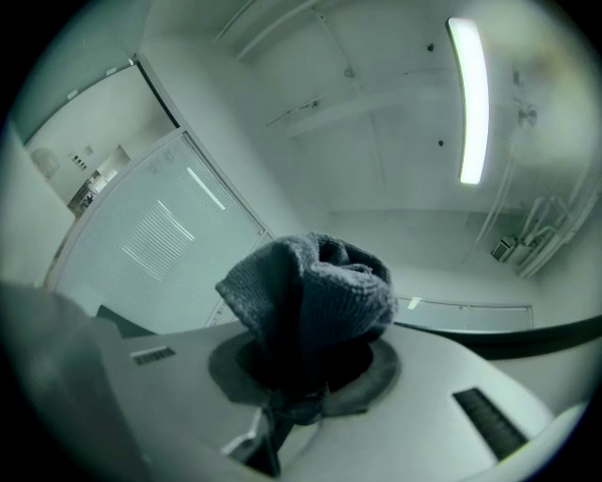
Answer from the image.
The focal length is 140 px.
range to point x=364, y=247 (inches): 89.8
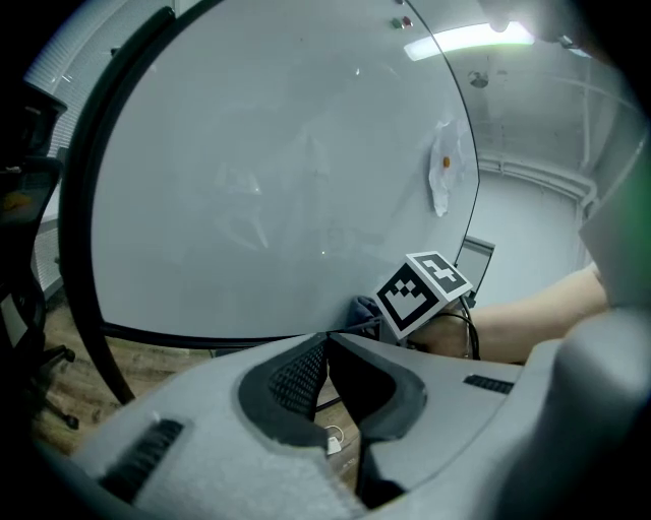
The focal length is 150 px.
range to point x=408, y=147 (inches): 8.7
